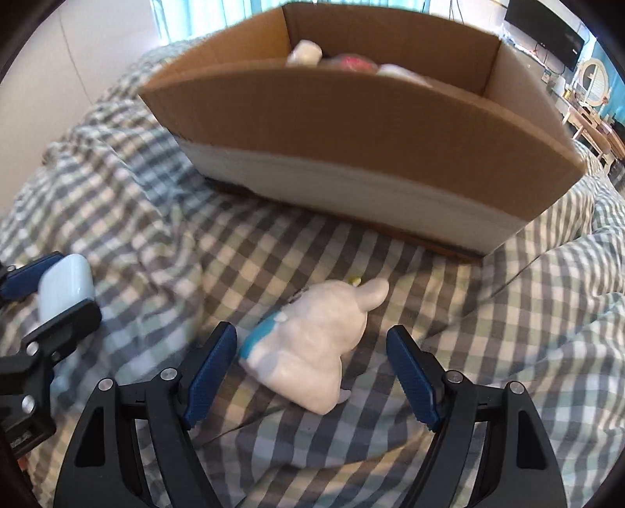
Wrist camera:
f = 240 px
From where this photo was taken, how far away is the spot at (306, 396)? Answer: 8.8 centimeters
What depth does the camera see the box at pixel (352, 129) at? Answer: 8.0 centimeters
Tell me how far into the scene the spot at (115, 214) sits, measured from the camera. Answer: 12.4 centimeters
